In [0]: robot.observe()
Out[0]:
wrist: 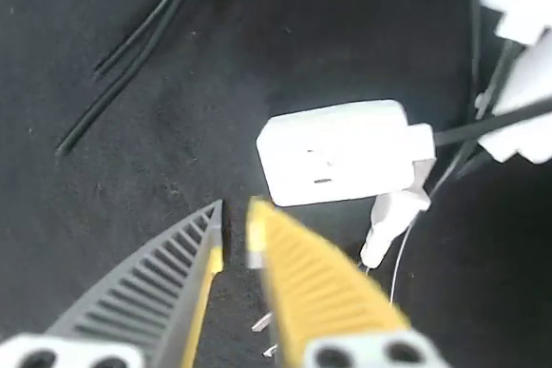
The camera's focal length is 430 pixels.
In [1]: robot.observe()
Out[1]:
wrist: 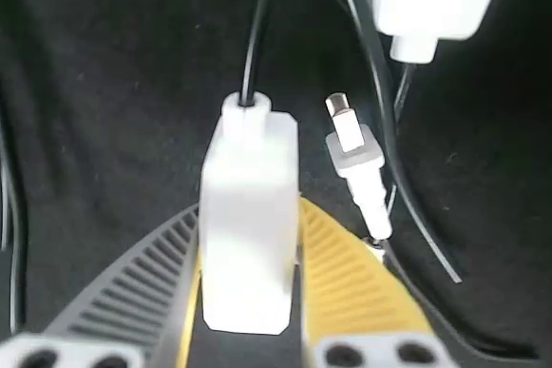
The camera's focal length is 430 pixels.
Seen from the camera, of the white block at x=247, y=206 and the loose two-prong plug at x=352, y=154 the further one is the loose two-prong plug.
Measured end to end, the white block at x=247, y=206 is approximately 6 centimetres.
